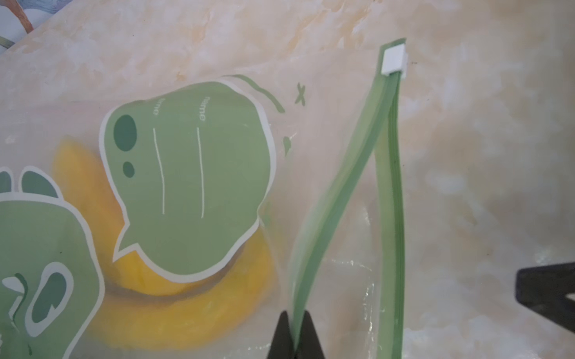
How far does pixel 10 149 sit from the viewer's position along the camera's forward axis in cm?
28.0

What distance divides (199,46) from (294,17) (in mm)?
93

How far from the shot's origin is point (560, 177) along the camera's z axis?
0.158 m

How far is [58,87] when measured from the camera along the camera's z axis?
0.943 feet

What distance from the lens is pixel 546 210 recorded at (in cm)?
15.6

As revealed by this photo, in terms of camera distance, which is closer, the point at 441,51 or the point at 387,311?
the point at 387,311

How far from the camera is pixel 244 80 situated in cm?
23.1

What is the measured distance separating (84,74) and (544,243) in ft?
1.358

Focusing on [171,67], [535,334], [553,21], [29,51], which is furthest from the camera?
[29,51]

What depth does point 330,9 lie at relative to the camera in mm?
228

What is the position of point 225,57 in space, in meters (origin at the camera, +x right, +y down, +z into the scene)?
(-0.056, -0.105, 0.243)

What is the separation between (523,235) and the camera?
156mm

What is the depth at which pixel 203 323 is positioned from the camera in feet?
0.621

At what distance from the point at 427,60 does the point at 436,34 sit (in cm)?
2.2

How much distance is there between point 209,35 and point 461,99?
224mm

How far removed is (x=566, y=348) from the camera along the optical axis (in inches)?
5.52

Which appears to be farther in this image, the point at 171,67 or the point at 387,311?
the point at 171,67

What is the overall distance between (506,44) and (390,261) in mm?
170

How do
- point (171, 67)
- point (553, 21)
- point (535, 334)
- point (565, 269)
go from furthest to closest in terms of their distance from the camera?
point (171, 67)
point (553, 21)
point (535, 334)
point (565, 269)

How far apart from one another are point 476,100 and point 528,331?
0.452ft

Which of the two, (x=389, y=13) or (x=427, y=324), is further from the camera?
(x=389, y=13)

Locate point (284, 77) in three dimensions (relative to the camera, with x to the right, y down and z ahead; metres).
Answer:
(-0.002, -0.081, 0.223)

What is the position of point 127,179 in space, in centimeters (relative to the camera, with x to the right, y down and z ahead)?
(-11.5, 0.0, 19.5)
